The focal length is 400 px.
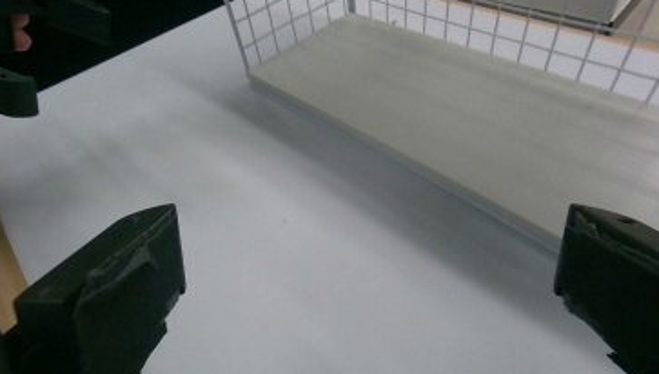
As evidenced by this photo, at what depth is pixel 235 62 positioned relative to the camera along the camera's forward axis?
1.455 ft

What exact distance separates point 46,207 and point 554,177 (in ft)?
1.267

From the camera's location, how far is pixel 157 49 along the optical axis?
1.613 ft

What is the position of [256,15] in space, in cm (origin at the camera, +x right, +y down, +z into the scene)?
(-9.4, -22.2, 51.5)

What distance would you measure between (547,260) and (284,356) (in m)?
0.163

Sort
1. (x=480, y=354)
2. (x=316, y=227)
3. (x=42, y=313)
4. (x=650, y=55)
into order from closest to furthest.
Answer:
1. (x=42, y=313)
2. (x=480, y=354)
3. (x=316, y=227)
4. (x=650, y=55)

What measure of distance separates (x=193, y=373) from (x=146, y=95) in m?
0.310

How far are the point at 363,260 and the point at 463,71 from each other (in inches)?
7.89

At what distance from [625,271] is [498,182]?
198mm

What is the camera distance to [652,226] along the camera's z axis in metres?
0.221

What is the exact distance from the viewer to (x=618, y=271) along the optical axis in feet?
0.234

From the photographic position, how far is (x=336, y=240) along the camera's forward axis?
263 millimetres

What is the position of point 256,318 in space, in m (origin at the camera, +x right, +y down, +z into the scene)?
(-0.043, 0.078, 0.234)

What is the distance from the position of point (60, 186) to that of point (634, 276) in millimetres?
393

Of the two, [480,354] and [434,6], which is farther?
[434,6]

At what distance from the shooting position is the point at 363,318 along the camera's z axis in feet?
0.736

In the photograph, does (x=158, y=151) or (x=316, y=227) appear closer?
(x=316, y=227)

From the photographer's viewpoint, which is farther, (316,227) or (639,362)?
(316,227)

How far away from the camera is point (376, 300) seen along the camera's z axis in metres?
0.231

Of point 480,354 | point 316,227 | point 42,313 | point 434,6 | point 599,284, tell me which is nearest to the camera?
point 42,313

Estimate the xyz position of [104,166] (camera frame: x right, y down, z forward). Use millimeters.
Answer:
(-199, -18, 350)

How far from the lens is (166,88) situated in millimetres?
426

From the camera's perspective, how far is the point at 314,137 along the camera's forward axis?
33.8cm
